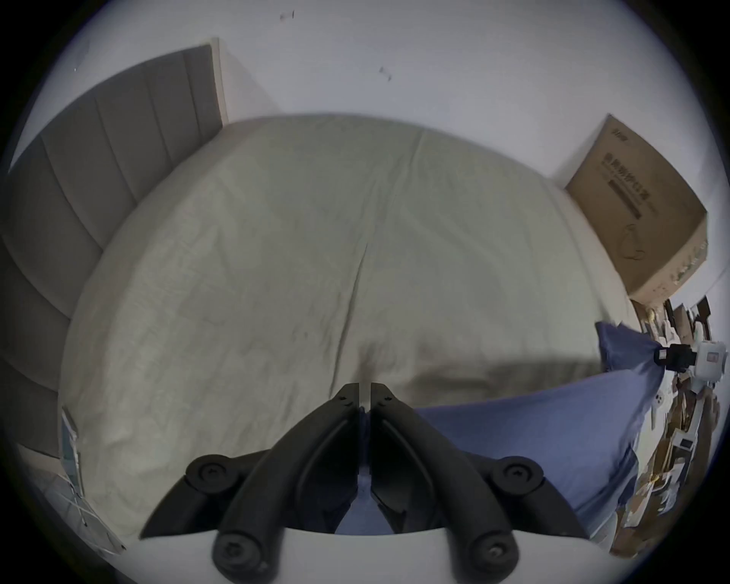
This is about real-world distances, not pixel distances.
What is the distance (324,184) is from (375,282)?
0.204 metres

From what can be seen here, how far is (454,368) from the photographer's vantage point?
201 mm

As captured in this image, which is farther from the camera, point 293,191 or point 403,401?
point 293,191

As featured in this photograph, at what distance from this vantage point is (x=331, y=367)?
0.619ft

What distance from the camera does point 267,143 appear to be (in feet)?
1.338

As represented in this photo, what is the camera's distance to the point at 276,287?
8.72 inches

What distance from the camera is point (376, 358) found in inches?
7.81

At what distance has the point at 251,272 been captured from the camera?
0.226 meters

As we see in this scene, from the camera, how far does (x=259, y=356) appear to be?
0.184 metres

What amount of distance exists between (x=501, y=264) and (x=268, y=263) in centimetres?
32.3

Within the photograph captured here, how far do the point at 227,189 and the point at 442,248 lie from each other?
0.369 m

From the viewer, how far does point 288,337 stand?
197 mm

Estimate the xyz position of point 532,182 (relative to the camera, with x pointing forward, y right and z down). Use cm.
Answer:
(53.4, 57.5, -38.2)

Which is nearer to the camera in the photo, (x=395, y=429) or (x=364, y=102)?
(x=395, y=429)

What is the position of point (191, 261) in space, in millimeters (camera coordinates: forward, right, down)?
(223, -230, -42)

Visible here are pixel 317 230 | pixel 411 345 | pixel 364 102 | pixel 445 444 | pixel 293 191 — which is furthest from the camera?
pixel 364 102

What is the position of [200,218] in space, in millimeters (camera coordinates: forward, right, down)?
(262, -258, -118)

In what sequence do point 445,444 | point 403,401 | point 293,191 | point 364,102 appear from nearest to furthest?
point 445,444 → point 403,401 → point 293,191 → point 364,102

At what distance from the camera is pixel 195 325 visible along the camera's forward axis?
0.610 ft

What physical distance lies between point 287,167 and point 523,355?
48.3 cm

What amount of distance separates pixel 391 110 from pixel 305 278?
703mm

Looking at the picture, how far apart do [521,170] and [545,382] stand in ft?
2.517

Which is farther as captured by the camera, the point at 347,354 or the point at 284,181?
the point at 284,181
